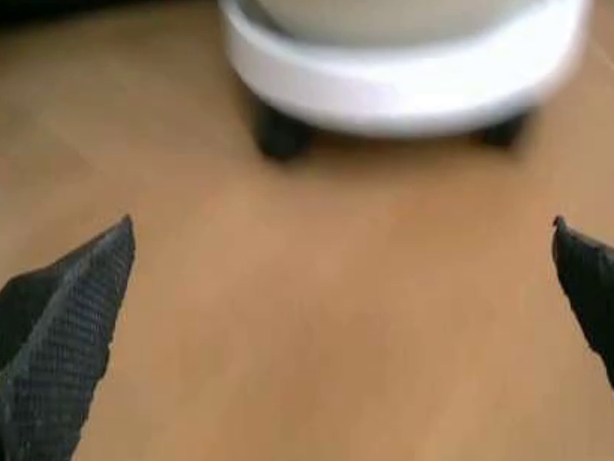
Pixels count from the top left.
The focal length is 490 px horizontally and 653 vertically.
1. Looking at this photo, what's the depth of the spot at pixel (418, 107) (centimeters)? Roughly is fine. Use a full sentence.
Looking through the camera, the spot at pixel (418, 107) is about 43 centimeters away.
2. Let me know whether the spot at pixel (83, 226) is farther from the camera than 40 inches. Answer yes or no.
No.
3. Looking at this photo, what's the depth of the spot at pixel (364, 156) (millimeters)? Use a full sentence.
From the viewpoint of this photo, the spot at pixel (364, 156) is 532 millimeters away.
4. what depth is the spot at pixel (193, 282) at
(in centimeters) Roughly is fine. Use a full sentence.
The range from the camera to the spot at pixel (193, 282) is 44 centimeters.
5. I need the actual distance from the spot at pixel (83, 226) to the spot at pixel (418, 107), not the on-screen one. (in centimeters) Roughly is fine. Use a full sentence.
The direct distance between the spot at pixel (83, 226) and the spot at pixel (418, 107) works out to 35 centimeters.
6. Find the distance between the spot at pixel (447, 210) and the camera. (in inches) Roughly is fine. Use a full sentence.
The spot at pixel (447, 210) has a depth from the camera of 18 inches.
